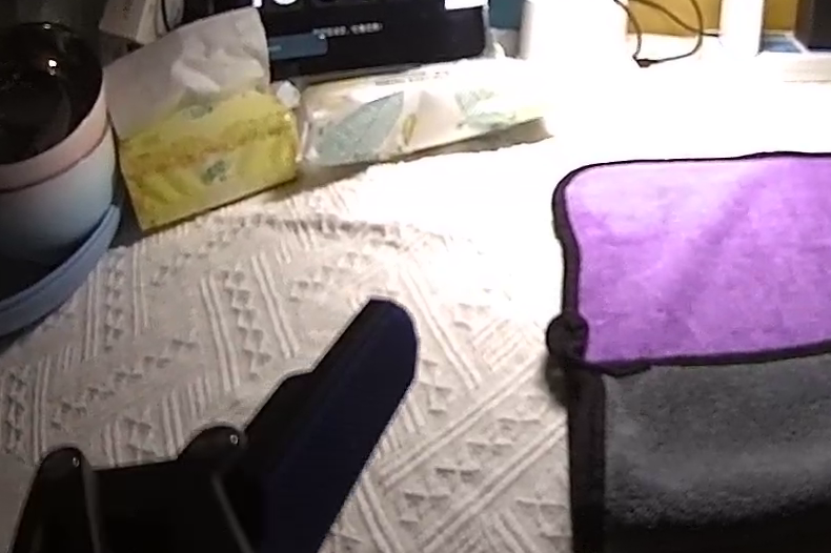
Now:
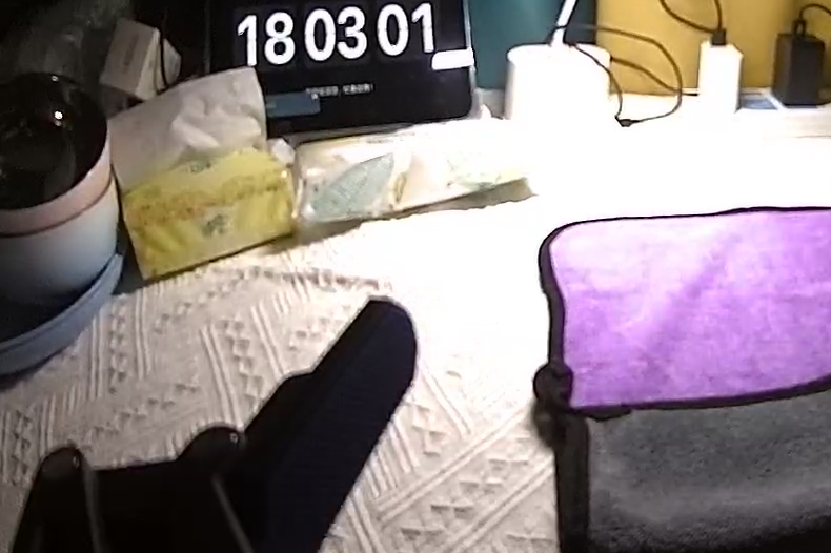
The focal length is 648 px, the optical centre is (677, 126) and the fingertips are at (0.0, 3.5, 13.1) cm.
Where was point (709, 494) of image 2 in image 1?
[732, 459]
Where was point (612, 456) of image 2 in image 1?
[629, 416]
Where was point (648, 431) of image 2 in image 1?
[667, 389]
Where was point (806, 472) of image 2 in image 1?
out of view
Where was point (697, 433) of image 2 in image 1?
[720, 392]
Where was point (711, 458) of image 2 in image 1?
[734, 420]
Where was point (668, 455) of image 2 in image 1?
[689, 416]
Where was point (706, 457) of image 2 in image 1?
[728, 418]
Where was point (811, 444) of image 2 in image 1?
out of view
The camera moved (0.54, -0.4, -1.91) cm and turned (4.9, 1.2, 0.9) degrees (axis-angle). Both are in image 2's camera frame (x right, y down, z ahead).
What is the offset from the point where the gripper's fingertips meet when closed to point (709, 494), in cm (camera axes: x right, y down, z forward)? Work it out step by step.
Same point in image 1: (732, 459)
Lens distortion: too large to triangulate
Depth ≈ 22.6 cm
Right of the camera ≈ 1.3 cm
Down from the camera ≈ 14.6 cm
Offset = (right, down, depth) - fingertips = (1.3, 14.6, 22.6) - (0.0, 3.5, 13.1) = (1.3, 11.1, 9.5) cm
Between the fingers? no
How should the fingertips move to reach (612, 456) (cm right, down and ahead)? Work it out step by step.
Same point in image 1: (629, 416)
Lens distortion: too large to triangulate
Depth ≈ 24.6 cm
Right of the camera ≈ -2.7 cm
Down from the camera ≈ 13.9 cm
Offset = (right, down, depth) - fingertips = (-2.7, 13.9, 24.6) - (0.0, 3.5, 13.1) = (-2.7, 10.4, 11.5) cm
Between the fingers? no
